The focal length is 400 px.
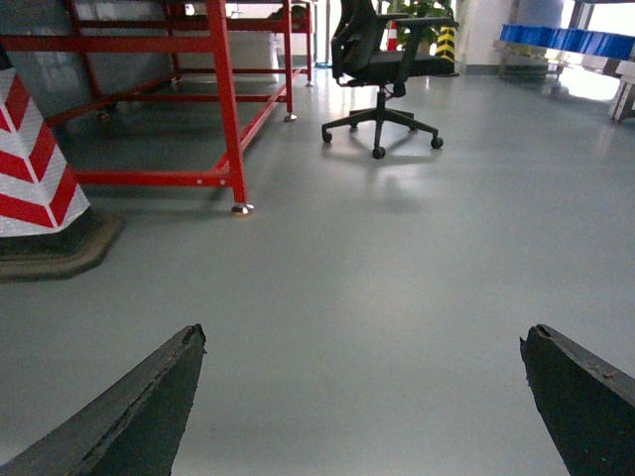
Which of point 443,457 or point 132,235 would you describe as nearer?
point 443,457

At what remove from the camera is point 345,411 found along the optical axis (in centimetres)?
75.5

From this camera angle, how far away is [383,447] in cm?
69.5

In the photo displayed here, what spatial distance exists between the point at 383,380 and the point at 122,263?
0.833 meters

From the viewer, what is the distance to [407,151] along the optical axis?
2.065 m

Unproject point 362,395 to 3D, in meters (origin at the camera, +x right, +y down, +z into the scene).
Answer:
(0.075, 0.291, 0.785)

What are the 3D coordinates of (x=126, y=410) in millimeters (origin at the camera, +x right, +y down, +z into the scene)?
(-36, 30, 72)

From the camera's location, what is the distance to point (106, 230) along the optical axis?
1.278 m

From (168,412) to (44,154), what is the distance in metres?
1.293

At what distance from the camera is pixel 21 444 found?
0.699 m

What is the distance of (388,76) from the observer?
6.120ft

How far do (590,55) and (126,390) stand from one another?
3.431m

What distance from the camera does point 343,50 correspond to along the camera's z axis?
194.3 centimetres

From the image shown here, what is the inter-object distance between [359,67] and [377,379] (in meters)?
1.520

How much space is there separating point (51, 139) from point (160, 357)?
4.371 ft

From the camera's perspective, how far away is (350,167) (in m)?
1.870

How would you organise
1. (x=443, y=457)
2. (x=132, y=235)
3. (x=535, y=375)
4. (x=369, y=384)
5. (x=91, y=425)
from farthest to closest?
(x=132, y=235)
(x=369, y=384)
(x=443, y=457)
(x=535, y=375)
(x=91, y=425)

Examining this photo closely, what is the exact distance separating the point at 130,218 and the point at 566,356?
5.036 feet

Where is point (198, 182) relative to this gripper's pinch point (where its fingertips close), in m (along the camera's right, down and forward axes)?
(-0.444, -0.248, 1.279)

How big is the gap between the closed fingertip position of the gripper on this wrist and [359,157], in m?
1.949

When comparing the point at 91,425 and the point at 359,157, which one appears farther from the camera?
the point at 359,157

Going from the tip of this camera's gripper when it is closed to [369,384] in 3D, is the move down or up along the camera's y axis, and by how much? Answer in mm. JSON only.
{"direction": "down", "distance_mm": 254}

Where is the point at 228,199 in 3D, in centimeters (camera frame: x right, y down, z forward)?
(-37.3, -18.7, 155.4)

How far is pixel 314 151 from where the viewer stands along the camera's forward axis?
2.060 metres

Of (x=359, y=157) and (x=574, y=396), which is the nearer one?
(x=574, y=396)

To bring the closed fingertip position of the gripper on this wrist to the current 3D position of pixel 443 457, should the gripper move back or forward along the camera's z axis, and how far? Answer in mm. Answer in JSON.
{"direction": "forward", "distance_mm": 577}

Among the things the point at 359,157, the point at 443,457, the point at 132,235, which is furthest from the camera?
the point at 359,157
